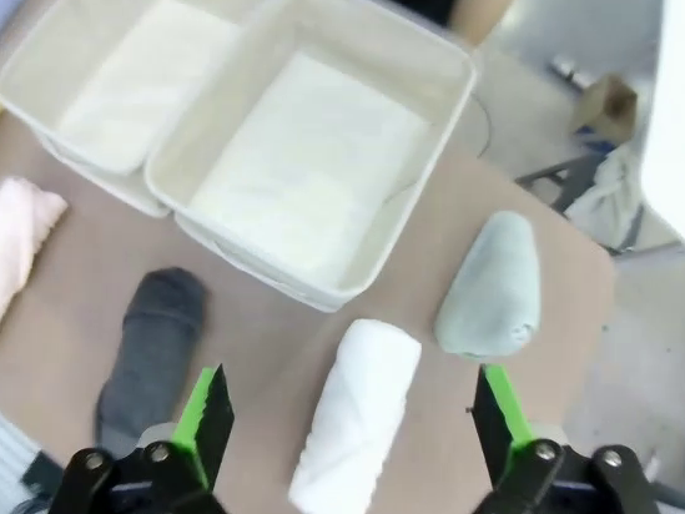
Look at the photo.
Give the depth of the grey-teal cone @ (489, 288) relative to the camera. The depth of the grey-teal cone @ (489, 288) is 17.7 in.
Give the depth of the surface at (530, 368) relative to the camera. The depth of the surface at (530, 368) is 20.9 in.
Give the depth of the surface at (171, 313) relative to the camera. The depth of the surface at (171, 313) is 16.5 in.
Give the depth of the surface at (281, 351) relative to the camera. The depth of the surface at (281, 351) is 19.3 in.
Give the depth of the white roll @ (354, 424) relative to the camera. The depth of the white roll @ (354, 424) is 16.4 in.
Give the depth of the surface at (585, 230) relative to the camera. The depth of the surface at (585, 230) is 43.4 in.
